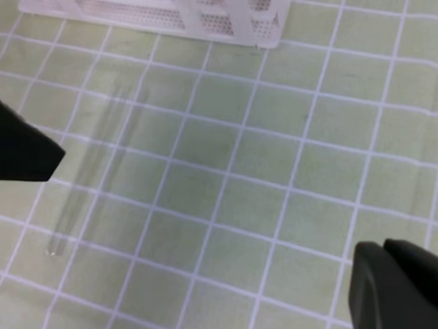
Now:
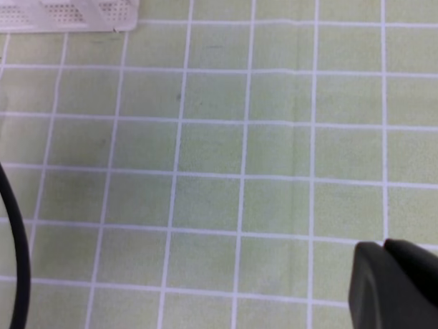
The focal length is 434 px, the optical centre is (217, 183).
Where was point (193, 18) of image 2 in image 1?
[334, 46]
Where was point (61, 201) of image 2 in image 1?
[179, 193]
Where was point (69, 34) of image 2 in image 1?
[213, 43]
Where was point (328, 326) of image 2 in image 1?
out of view
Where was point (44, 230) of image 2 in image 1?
[158, 216]
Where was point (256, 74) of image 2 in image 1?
[389, 108]
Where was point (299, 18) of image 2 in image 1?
out of view
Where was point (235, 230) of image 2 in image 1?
[341, 256]
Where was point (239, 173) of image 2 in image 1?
[354, 201]
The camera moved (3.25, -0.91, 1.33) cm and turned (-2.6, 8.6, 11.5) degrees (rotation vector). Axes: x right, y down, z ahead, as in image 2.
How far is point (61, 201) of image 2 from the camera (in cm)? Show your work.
Match in image 1: (179, 193)
Lens distortion: small
Corrected for the turn = (179, 193) rotated by (2.6, -8.6, -11.5) degrees = (113, 188)
Shift in x = 113 - 61 = 52 px
Pixels from centre = 113 - 217 = -104 px
Depth = (focal length * move right - pixels from centre * move ahead) / shift = (434 * 3.25 - (-104) * 1.33) / 52 = (1410.5 - (-138.32)) / 52 = 1548.82 / 52 = 29.8 cm
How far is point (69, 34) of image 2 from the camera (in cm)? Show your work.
Match in image 1: (213, 43)
Lens distortion: small
Corrected for the turn = (213, 43) rotated by (2.6, -8.6, -11.5) degrees = (116, 29)
Shift in x = 116 - 69 = 47 px
Pixels from centre = 116 - 217 = -101 px
Depth = (focal length * move right - pixels from centre * move ahead) / shift = (434 * 3.25 - (-101) * 1.33) / 47 = (1410.5 - (-134.33)) / 47 = 1544.83 / 47 = 32.9 cm
